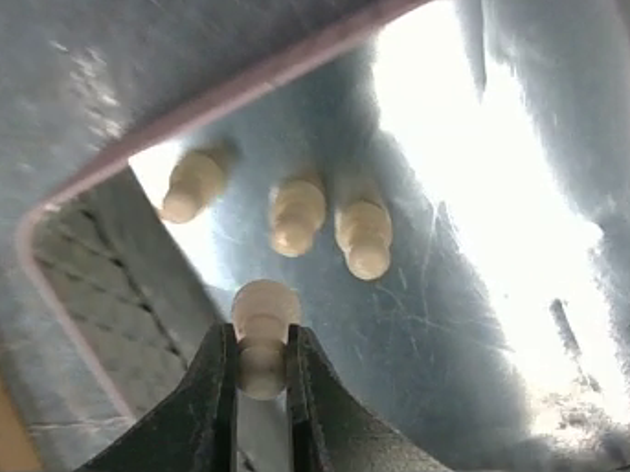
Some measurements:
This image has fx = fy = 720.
how far away is the surface at 386,465 from the camera in this shot
Write numbers in words. Answer: seventy-nine millimetres
In terms of distance to the camera, which is greater: the surface at 13,404 or the surface at 298,406? Answer: the surface at 13,404
From this vantage point, how far off is the surface at 111,11? Write numbers in words. Answer: one hundred ninety-eight millimetres
Measure the straight-line distance from the surface at 298,406 to the surface at 68,241. Write numbers in words. Answer: one hundred nineteen millimetres
depth of the surface at 68,241
Write numbers in words. Answer: one hundred ninety-seven millimetres
So how far is the surface at 386,465 from the surface at 111,11? Write numbers in words. Answer: one hundred sixty-one millimetres
Give me the depth of the surface at 406,414. Write numbers in words. Answer: two hundred forty millimetres
